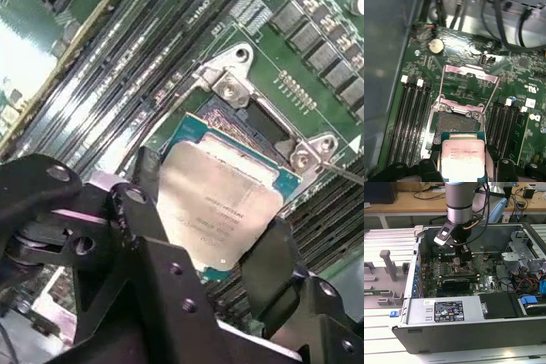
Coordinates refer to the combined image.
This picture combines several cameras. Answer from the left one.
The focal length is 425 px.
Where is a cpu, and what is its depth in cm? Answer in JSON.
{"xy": [221, 191], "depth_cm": 14.4}
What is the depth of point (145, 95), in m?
0.18
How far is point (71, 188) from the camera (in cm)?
10.6
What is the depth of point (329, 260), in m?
0.22
